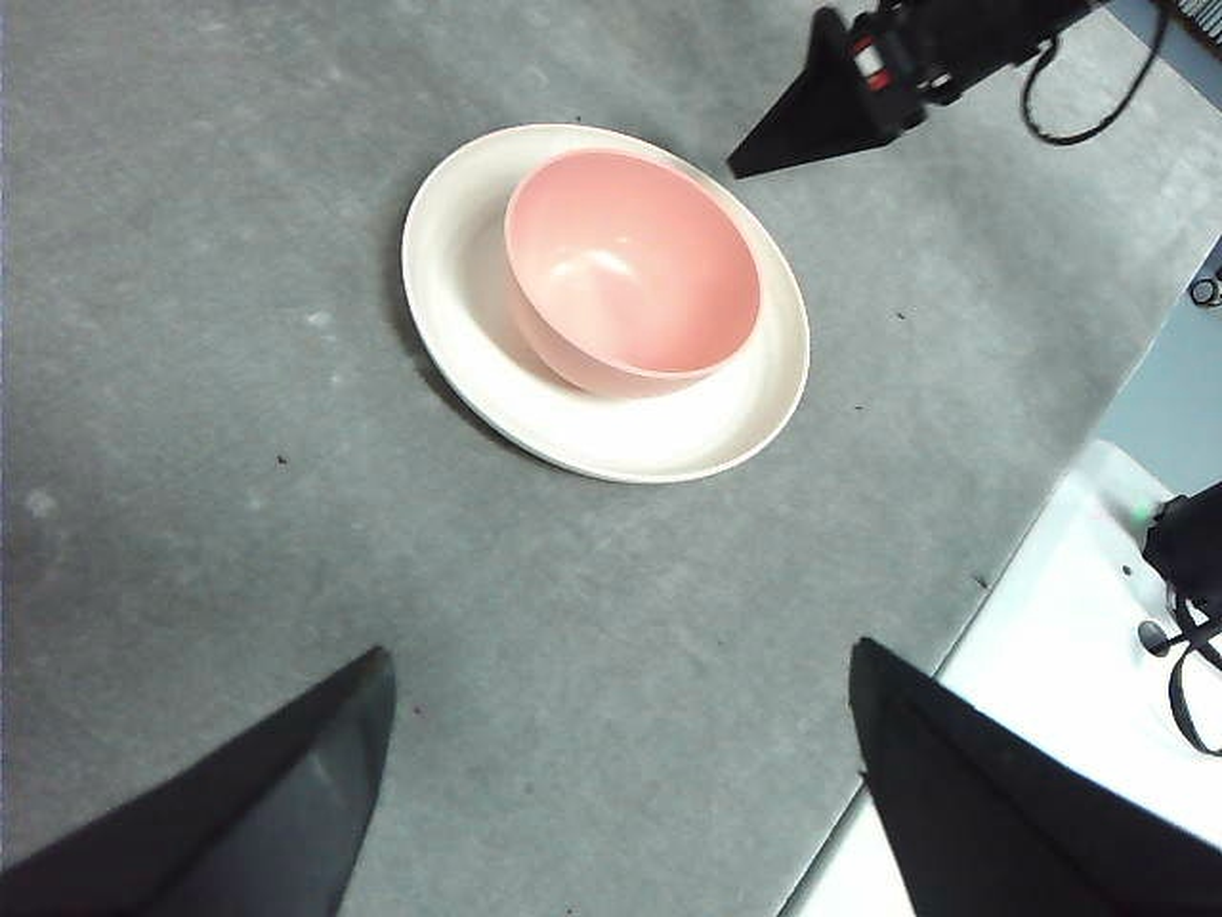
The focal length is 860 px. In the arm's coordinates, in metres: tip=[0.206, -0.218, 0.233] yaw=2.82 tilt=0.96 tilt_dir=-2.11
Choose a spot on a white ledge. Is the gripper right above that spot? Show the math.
White ledge: at (1070, 631)
Where the gripper would land: (446, 875)
Gap right in the picture ≈ 0.299 m
Gap up in the picture ≈ 0.124 m
Picture right, in the arm's axes = (cos(yaw), sin(yaw)) = (cos(2.82), sin(2.82)) = (-0.949, 0.316)
Picture up, in the arm's axes = (-sin(yaw), cos(yaw)) = (-0.316, -0.949)
Move = gap right · picture right + gap up · picture up = 0.299 · (-0.949, 0.316) + 0.124 · (-0.316, -0.949) = (-0.323, -0.023) m
New position = tip + move = (0.206, -0.218) + (-0.323, -0.023) = (-0.117, -0.241) m
Length of the move = √((-0.323)² + (-0.023)²) = 0.324 m
Lined up (within 0.02 m)? 0.324 ≥ 0.02, so no
